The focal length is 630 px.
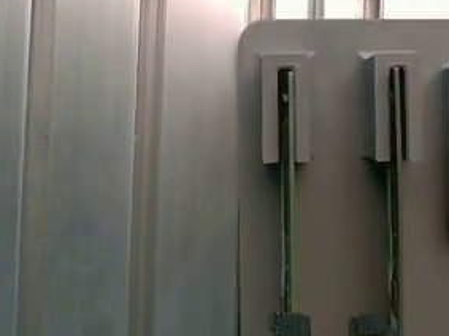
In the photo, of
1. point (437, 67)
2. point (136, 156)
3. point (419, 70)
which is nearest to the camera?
point (419, 70)

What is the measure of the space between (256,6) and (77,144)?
8.4cm

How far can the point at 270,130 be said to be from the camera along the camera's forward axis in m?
0.201

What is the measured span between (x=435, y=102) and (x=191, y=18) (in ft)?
0.309

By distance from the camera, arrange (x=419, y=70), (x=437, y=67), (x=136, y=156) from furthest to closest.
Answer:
(x=136, y=156), (x=437, y=67), (x=419, y=70)

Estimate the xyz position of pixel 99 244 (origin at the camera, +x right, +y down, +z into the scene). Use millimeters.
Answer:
(-45, 27, 240)

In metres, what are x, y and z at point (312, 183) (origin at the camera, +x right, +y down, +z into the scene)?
(0.031, 0.005, 0.221)

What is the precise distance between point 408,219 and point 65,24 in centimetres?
14.4

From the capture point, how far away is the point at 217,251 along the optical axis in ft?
0.768

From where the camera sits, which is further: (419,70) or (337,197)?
(337,197)

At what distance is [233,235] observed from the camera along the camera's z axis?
0.764 ft

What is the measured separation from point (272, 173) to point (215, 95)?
36 mm

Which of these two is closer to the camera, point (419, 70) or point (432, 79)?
point (419, 70)

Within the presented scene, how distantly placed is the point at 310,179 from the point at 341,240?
2.4cm

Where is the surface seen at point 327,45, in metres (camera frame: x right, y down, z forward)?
(0.037, -0.044, 0.219)

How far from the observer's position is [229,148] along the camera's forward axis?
0.231 metres

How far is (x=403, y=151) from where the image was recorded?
0.198 m

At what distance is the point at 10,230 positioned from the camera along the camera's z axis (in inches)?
9.56

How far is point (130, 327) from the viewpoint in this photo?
240 millimetres

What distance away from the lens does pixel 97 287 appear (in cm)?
24.1

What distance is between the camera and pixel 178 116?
23.3 cm
